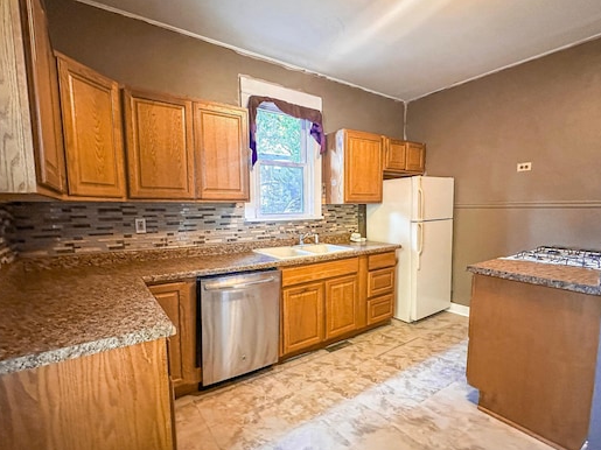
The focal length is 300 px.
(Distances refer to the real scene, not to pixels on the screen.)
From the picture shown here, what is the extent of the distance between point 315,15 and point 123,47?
1450mm

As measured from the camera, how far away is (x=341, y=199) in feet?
10.7

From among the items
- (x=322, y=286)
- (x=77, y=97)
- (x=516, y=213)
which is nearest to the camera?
(x=77, y=97)

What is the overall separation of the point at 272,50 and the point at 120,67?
1265mm

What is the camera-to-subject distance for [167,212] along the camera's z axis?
2479 mm

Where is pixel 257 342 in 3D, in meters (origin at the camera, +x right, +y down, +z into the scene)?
(-0.33, 0.91, 2.29)

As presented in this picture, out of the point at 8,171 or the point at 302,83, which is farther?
the point at 302,83

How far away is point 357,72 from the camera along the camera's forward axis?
331 centimetres

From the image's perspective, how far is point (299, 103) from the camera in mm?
3220

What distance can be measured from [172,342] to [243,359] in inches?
21.4

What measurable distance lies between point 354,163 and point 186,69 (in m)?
1.79

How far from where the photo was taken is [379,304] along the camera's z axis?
3.16m

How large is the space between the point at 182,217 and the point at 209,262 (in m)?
0.51

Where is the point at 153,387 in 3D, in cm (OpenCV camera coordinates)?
(-52, 58, 104)

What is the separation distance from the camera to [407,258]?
3.28m

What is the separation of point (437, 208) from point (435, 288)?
0.93 m

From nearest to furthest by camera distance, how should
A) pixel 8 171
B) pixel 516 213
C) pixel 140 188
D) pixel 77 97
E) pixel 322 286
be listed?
pixel 8 171 < pixel 77 97 < pixel 140 188 < pixel 322 286 < pixel 516 213

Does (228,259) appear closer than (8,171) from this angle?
No

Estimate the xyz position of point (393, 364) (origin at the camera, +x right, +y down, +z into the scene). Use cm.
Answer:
(79, 118, 249)

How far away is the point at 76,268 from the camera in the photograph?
2.08 meters

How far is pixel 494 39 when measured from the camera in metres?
2.68

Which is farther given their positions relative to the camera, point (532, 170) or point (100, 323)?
point (532, 170)

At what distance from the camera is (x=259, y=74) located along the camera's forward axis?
2.96 m
